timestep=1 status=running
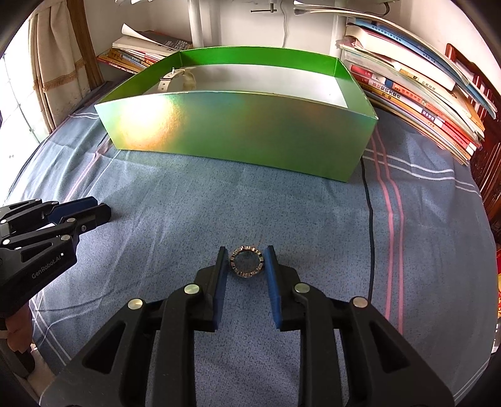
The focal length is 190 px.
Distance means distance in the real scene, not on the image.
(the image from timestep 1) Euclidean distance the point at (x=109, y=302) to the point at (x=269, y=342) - 12 cm.
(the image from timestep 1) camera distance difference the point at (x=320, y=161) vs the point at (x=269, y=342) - 6 cm.
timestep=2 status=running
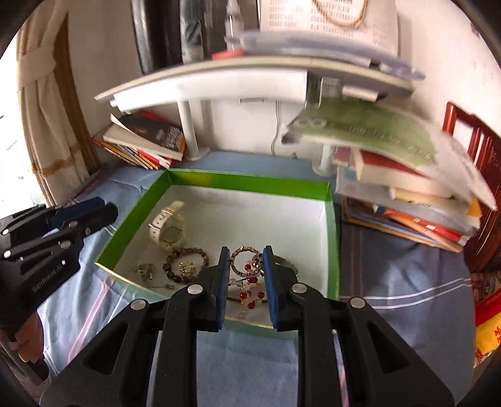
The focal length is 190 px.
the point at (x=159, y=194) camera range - 31 cm.
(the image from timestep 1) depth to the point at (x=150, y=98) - 13 cm.
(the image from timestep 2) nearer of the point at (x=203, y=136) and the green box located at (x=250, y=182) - The green box located at (x=250, y=182).
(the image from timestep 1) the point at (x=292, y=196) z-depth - 16 cm.
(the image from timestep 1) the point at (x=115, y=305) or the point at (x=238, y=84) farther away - The point at (x=238, y=84).
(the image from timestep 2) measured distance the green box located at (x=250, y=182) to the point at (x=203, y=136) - 32 cm.
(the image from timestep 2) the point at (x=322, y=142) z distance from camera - 20 cm.
